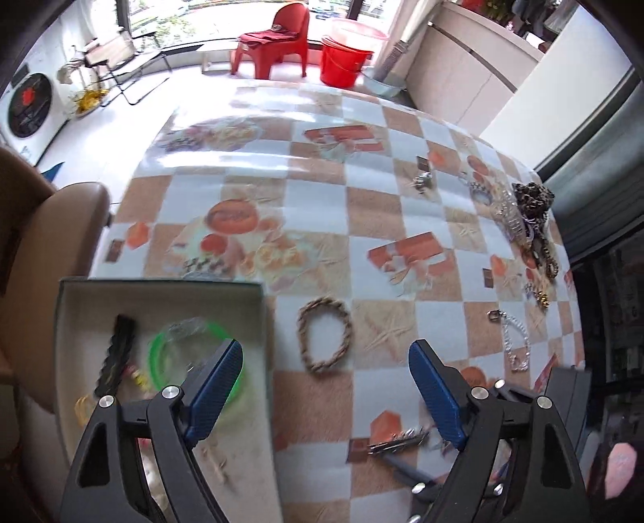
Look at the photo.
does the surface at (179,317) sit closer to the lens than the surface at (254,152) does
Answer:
yes
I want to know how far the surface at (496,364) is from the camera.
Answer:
~23.0 centimetres
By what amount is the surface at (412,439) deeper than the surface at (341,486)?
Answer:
~2.6 centimetres
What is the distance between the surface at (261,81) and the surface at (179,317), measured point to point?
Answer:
~37.5 centimetres
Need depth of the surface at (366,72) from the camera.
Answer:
~126.1 centimetres
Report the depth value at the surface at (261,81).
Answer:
~30.6 centimetres
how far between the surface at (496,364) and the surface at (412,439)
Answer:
~13.9 centimetres
